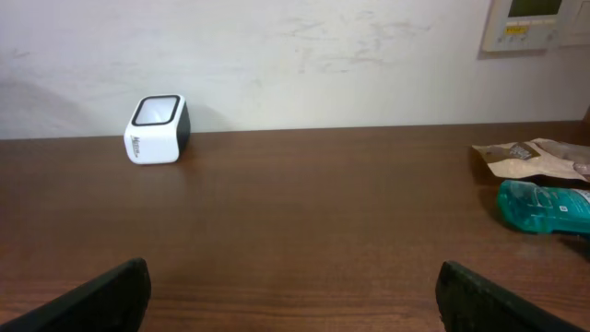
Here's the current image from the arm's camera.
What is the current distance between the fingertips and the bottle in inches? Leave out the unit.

13.9

